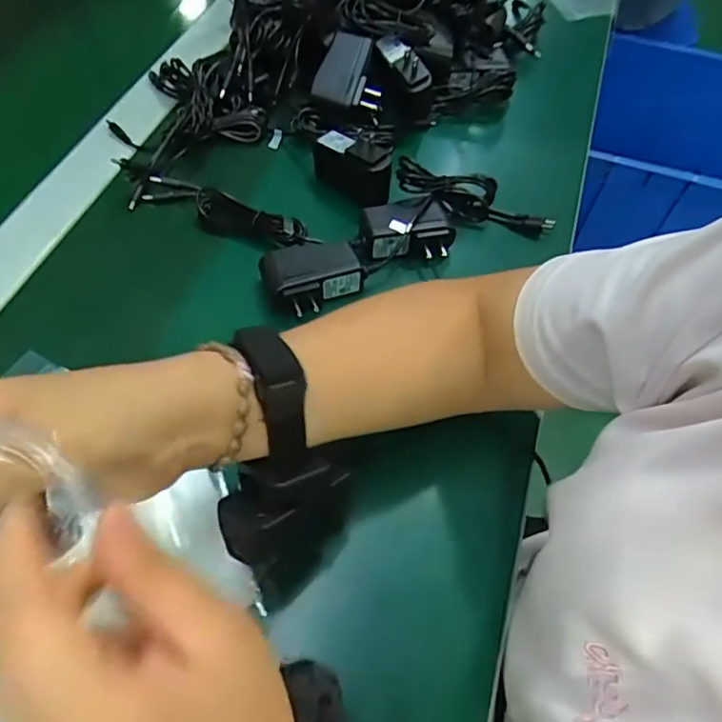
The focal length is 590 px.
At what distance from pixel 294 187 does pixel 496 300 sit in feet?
0.86

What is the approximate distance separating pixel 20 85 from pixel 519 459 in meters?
1.77

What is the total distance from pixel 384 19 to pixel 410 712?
551mm

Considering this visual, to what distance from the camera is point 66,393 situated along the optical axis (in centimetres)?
22.4

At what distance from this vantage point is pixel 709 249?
243 millimetres

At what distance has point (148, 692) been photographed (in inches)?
5.93

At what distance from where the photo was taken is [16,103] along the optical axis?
1.64 metres

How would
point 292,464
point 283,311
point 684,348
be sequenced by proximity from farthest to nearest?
point 283,311
point 292,464
point 684,348

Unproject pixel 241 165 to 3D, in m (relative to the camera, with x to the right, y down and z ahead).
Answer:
(-0.109, -0.178, 0.535)

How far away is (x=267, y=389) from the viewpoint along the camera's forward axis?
0.27 m

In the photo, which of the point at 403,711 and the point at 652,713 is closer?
the point at 652,713

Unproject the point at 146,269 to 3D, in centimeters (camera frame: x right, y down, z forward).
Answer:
(-17.5, -7.5, 47.9)

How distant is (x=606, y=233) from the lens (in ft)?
3.33

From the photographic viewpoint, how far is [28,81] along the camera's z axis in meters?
1.59

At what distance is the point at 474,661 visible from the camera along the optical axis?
0.36 m

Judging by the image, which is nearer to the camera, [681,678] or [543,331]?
[681,678]

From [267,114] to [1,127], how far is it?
1.51m

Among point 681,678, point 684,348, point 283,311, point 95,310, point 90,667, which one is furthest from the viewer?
point 95,310

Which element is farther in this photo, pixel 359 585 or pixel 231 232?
pixel 231 232

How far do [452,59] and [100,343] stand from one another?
428 mm

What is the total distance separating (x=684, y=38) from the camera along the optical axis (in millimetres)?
1198

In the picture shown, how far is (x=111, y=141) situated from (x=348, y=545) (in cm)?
43.2

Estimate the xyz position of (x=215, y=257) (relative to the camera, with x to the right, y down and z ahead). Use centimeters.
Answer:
(-11.9, -8.5, 48.3)
